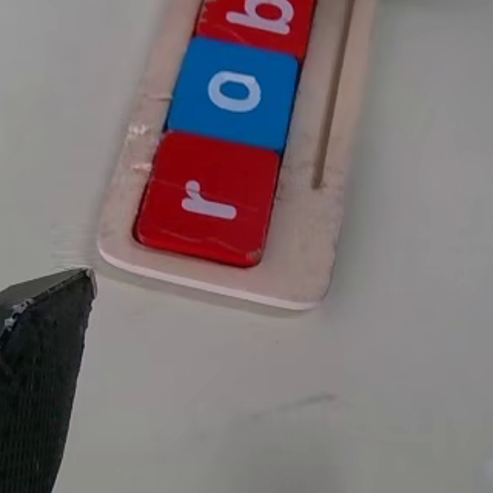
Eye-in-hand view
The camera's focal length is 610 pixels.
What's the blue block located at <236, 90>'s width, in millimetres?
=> The blue block located at <236, 90>: about 29mm.
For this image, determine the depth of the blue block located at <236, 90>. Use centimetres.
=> About 15.6cm.
